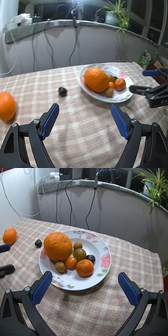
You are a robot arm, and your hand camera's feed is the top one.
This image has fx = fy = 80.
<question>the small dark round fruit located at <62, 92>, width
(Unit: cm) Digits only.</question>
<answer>2.4</answer>
